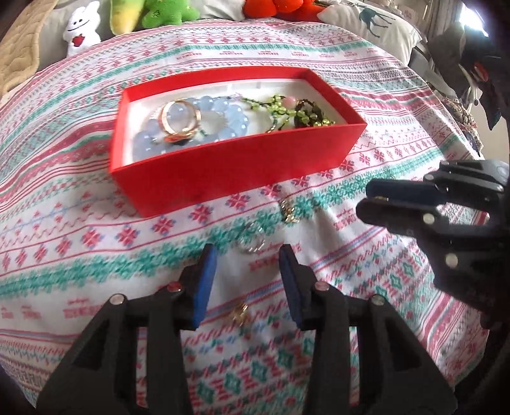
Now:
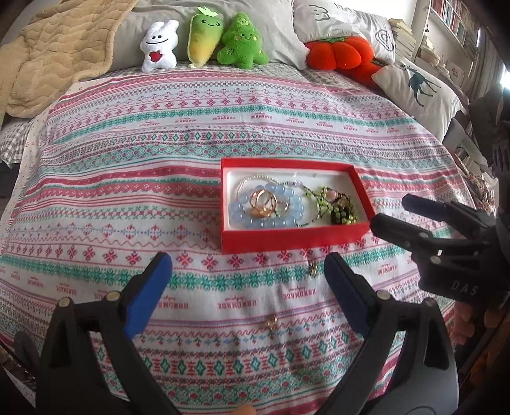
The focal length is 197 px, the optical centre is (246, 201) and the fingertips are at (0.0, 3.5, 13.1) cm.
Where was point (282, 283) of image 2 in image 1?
[243, 246]
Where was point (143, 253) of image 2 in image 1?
[48, 244]
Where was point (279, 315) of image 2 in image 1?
[250, 298]
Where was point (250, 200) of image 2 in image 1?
[161, 125]
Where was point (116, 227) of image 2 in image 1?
[25, 220]
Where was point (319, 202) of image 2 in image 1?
[271, 110]
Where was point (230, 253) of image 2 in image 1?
[155, 215]
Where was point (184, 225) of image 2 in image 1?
[90, 190]
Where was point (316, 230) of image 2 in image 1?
[273, 137]
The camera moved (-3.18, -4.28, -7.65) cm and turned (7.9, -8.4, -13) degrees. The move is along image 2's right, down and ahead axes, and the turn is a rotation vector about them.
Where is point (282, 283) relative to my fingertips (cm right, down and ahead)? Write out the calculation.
Match in image 1: (243, 246)
Lens distortion: too large to triangulate
Depth ≈ 20.0 cm
Right of the camera ≈ 4.0 cm
Down from the camera ≈ 9.0 cm
From the fingertips = (right, down, depth) - fingertips = (4.0, 9.0, 20.0) - (0.0, 3.5, 13.1) = (4.0, 5.5, 6.9) cm
Would the fingertips close on that exact spot? no
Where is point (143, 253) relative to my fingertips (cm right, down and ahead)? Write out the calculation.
Match in image 1: (48, 244)
Lens distortion: too large to triangulate
Depth ≈ 18.4 cm
Right of the camera ≈ -11.0 cm
Down from the camera ≈ 5.6 cm
From the fingertips = (right, down, depth) - fingertips = (-11.0, 5.6, 18.4) - (0.0, 3.5, 13.1) = (-11.0, 2.1, 5.3) cm
Would the fingertips close on that exact spot? no
